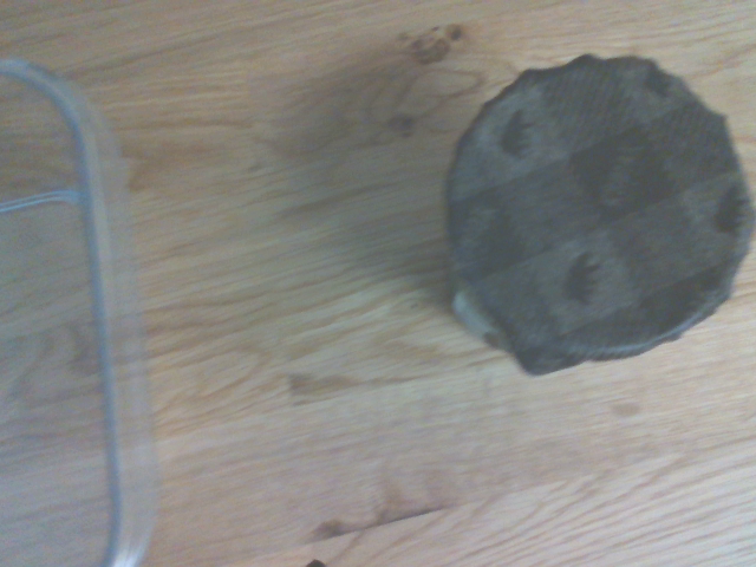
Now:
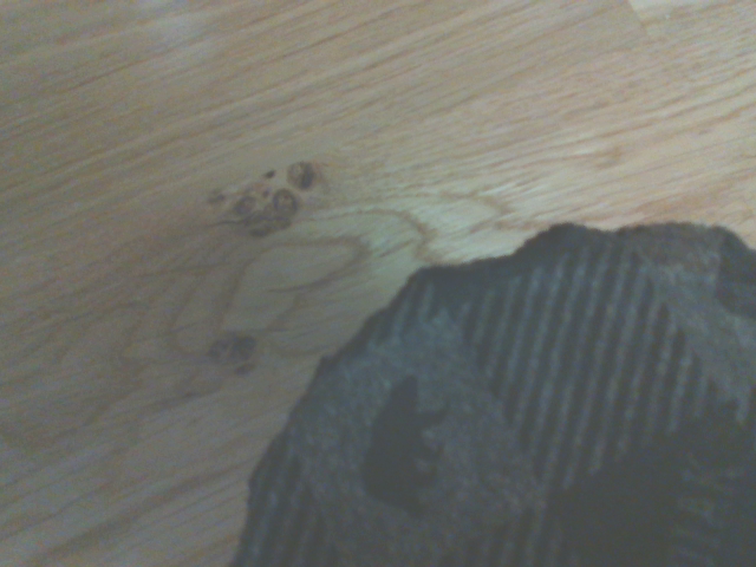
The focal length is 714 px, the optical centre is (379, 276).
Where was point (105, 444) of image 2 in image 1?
[330, 160]
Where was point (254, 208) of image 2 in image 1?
[423, 47]
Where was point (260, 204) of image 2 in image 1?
[427, 45]
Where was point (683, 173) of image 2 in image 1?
[673, 67]
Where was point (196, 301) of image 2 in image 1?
[385, 94]
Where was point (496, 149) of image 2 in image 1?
[568, 36]
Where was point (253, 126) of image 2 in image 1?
out of view
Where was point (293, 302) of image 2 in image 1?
[438, 103]
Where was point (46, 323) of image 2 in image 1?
[301, 91]
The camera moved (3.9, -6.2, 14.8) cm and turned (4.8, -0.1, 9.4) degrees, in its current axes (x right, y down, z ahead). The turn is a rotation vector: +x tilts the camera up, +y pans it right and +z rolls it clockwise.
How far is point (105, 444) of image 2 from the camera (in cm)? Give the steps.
Same point in image 1: (330, 160)
Lens distortion: small
Corrected for the turn = (330, 160) rotated by (-4.8, 0.1, -9.4) degrees = (318, 230)
Disparity in y = 230 − 444 = -214 px
Pixels from centre = 230 − 276 = -46 px
Depth = (focal length × move down − pixels from centre × move ahead) ÷ disparity = (714 × (-6.2) − (-46) × 14.8) ÷ (-214) = (-4426.8 − (-680.8)) ÷ (-214) = -3746 ÷ (-214) = 17.5 cm
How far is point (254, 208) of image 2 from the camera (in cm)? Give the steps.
Same point in image 1: (423, 47)
Lens distortion: small
Corrected for the turn = (423, 47) rotated by (-4.8, 0.1, -9.4) degrees = (391, 107)
Disparity in x = 391 − 254 = 137 px
Pixels from centre = 391 − 379 = 12 px
Depth = (focal length × move right − pixels from centre × move ahead) ÷ disparity = (714 × 3.9 − 12 × 14.8) ÷ 137 = (2784.6 − 177.6) ÷ 137 = 2607 ÷ 137 = 19.0 cm
